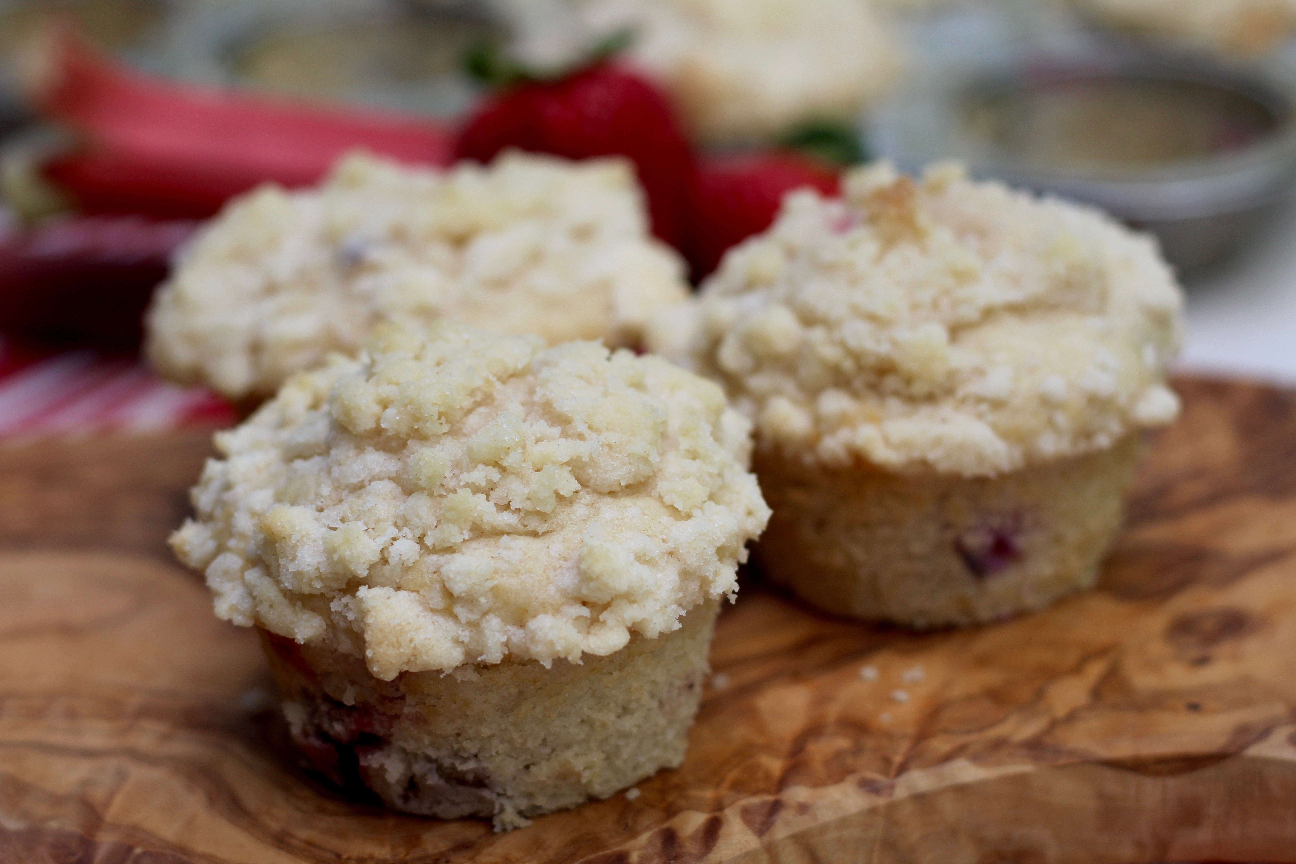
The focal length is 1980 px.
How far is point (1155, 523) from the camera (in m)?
0.295
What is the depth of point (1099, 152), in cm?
40.9
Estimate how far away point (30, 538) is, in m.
0.299
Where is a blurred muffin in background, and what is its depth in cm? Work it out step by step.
Pixel: (411, 266)
Edges: (150, 308), (644, 231)
Size in pixels = √((644 − 150)² + (308 − 231)²) = 500 px
Actual size ≈ 7.3 cm
Depth = focal length × actual size / size in pixels = 1980 × 7.3 / 500 = 28.9 cm
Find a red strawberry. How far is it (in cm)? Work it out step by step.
Pixel: (595, 132)
Edges: (486, 101), (694, 166)
Size in pixels = √((694 − 486)² + (166 − 101)²) = 218 px
Actual size ≈ 3.8 cm
Depth = focal length × actual size / size in pixels = 1980 × 3.8 / 218 = 34.5 cm
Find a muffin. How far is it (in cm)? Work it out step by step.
Pixel: (482, 561)
Edges: (176, 551), (736, 566)
Size in pixels = √((736 − 176)² + (566 − 551)²) = 560 px
Actual size ≈ 6.7 cm
Depth = focal length × actual size / size in pixels = 1980 × 6.7 / 560 = 23.7 cm
